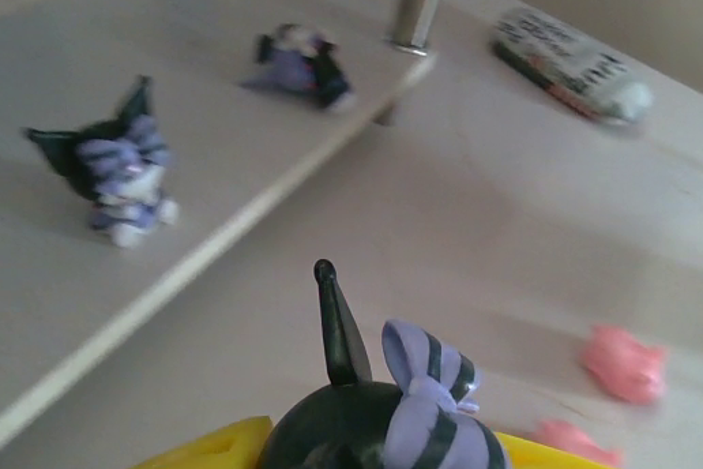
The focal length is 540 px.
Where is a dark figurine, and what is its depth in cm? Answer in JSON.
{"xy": [296, 52], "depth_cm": 28.4}
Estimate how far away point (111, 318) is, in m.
0.205
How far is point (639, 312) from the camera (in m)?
0.349
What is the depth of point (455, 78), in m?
0.478
